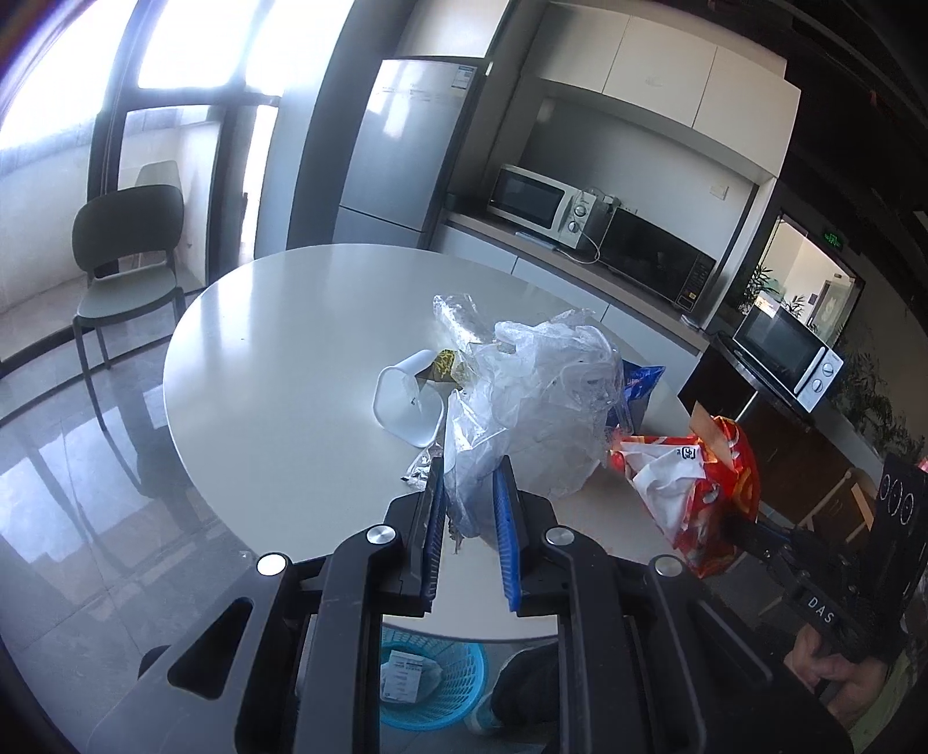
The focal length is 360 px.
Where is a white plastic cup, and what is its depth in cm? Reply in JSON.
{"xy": [410, 412], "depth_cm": 26.4}
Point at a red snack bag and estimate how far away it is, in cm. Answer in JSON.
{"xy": [691, 480], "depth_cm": 14.7}
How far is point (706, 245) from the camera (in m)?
1.218
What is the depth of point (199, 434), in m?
0.211
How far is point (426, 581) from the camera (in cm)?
6.5
